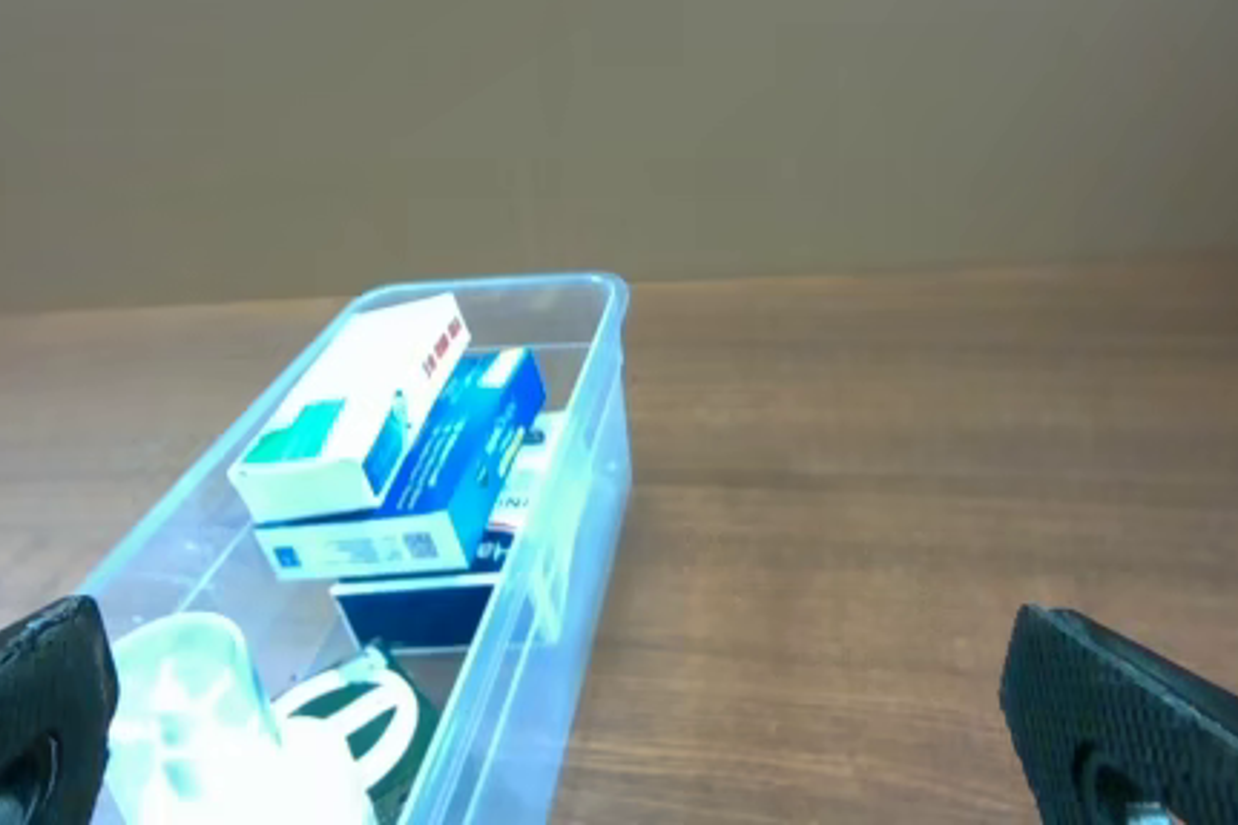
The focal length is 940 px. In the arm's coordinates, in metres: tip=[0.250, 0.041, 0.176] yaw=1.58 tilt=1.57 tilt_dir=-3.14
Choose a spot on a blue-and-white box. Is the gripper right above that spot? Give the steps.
Blue-and-white box: at (415, 613)
Going straight down, the gripper lands: below the picture
Gap right in the picture ≈ -0.088 m
Gap up in the picture ≈ 0.194 m
Picture right, in the arm's axes = (cos(yaw), sin(yaw)) = (cos(1.58), sin(1.58)) = (-0.009, 1.000)
Picture up, in the arm's axes = (-sin(yaw), cos(yaw)) = (-1.000, -0.009)
Move = gap right * picture right + gap up * picture up = -0.088 * (-0.009, 1.000) + 0.194 * (-1.000, -0.009) = (-0.193, -0.090) m
Target = tip + move = (0.250, 0.041) + (-0.193, -0.090) = (0.057, -0.049) m
Length of the move = sqrt((-0.193)^2 + (-0.090)^2) = 0.213 m
Lined up (within 0.02 m)? 0.213 >= 0.02, so no
